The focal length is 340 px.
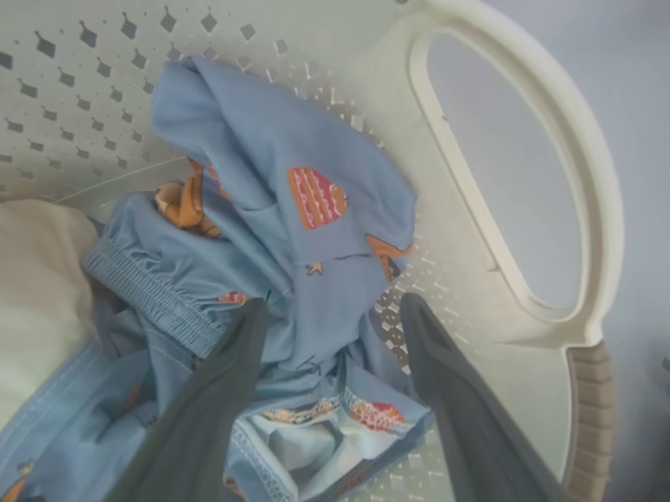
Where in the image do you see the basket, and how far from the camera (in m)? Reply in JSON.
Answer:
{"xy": [38, 84], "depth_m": 0.138}

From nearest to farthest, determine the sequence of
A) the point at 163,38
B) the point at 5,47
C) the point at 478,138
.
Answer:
the point at 5,47 → the point at 163,38 → the point at 478,138

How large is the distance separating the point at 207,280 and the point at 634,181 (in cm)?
38.9

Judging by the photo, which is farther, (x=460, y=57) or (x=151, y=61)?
(x=460, y=57)

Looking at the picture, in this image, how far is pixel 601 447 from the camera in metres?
0.118

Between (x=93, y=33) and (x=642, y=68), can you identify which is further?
(x=642, y=68)

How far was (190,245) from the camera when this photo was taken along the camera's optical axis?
5.63 inches

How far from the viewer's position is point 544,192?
286 mm

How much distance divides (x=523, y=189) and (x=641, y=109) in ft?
0.604

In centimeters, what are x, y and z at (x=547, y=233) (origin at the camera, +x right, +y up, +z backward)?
(17.6, 1.4, -28.2)

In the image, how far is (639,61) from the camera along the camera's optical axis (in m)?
0.336

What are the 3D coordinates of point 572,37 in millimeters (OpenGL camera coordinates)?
(227, 204, -314)

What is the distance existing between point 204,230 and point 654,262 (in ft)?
1.291

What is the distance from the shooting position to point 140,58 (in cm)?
15.8

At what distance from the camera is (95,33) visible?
0.133m

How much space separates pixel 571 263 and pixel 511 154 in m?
0.105

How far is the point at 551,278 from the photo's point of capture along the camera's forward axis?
0.913 feet

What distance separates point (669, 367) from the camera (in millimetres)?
314

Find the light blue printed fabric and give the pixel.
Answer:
(288, 230)
